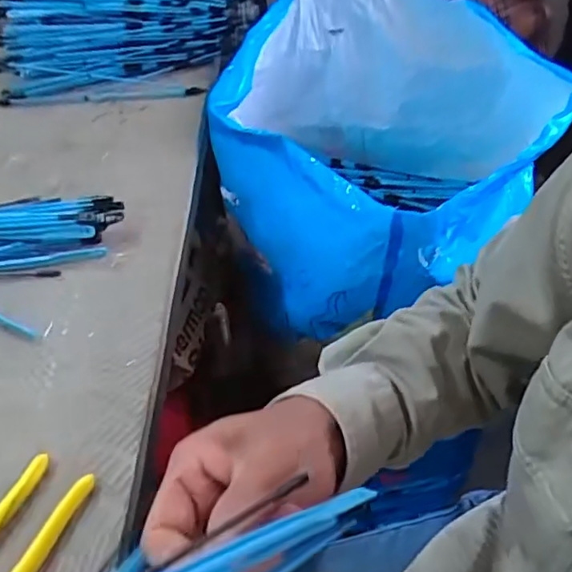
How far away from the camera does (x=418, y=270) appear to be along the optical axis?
52.4 centimetres

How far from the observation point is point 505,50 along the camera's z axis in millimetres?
699

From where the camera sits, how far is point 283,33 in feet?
2.500

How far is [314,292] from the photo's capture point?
60.5 centimetres

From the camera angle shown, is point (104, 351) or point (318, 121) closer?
point (104, 351)

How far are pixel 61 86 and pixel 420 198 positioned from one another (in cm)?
48.6

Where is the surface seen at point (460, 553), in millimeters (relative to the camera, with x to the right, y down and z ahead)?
(145, 222, 486)

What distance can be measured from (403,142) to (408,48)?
126 millimetres

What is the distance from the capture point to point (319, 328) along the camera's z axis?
2.102 ft

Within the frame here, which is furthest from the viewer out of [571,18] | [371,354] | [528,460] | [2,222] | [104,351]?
[571,18]

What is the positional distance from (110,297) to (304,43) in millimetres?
465

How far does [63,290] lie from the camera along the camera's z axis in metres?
0.506

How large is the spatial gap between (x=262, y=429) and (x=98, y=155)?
0.448m

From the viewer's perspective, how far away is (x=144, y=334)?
472mm

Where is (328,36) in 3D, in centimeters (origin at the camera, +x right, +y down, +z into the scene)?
(5.6, -32.8, 76.6)

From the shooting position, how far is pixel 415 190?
82.6 centimetres

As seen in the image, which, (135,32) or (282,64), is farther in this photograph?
(282,64)

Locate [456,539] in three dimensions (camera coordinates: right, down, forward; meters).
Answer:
(0.145, 0.215, 0.497)

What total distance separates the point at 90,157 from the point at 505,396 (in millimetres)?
482

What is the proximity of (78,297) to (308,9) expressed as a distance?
482mm

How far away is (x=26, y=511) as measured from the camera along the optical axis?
37.5cm

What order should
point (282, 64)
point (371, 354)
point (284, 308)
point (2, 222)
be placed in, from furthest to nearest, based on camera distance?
point (282, 64) > point (284, 308) > point (2, 222) > point (371, 354)

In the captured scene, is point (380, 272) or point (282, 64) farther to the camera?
point (282, 64)
